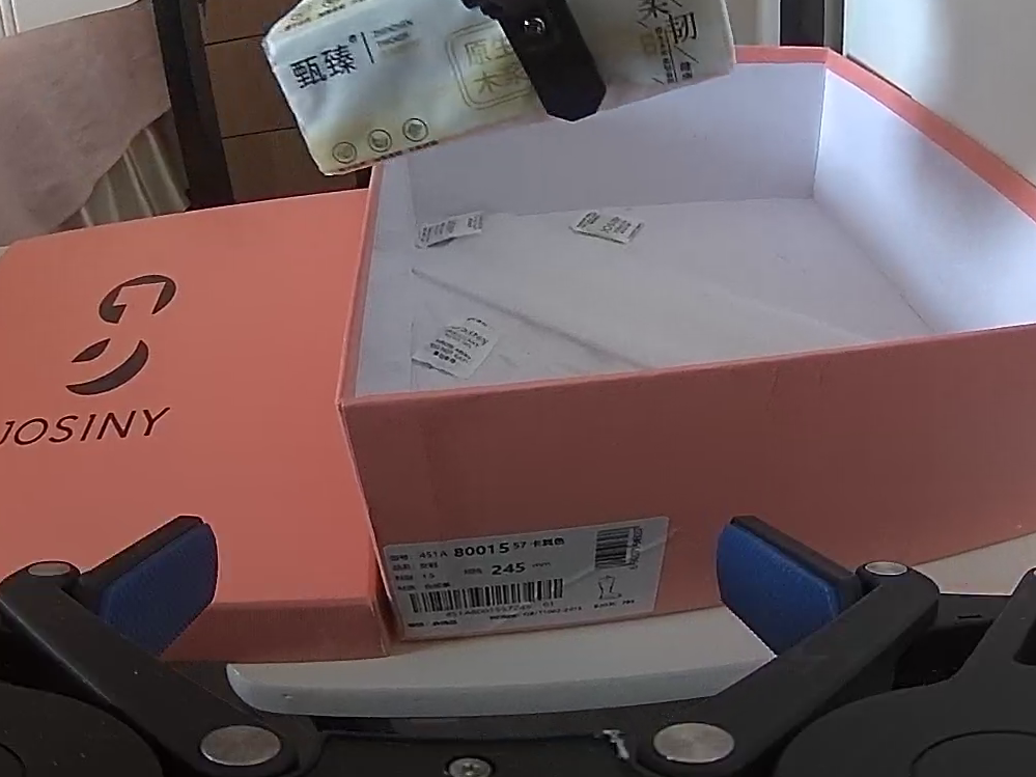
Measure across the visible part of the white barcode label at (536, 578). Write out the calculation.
Real size: about 9.0 cm
Edges: (390, 594), (660, 566)
Size in the image = sqrt((660 - 390)^2 + (594 - 566)^2) = 271 px
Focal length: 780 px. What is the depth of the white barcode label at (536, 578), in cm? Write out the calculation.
Distance = focal length * real size / size in the image = 780 * 9.0 / 271 = 25.9 cm
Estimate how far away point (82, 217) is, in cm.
85.8
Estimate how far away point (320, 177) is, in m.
1.067
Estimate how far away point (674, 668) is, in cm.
25.1
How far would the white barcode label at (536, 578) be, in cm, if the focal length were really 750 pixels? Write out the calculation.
Distance = focal length * real size / size in the image = 750 * 9.0 / 271 = 24.9 cm
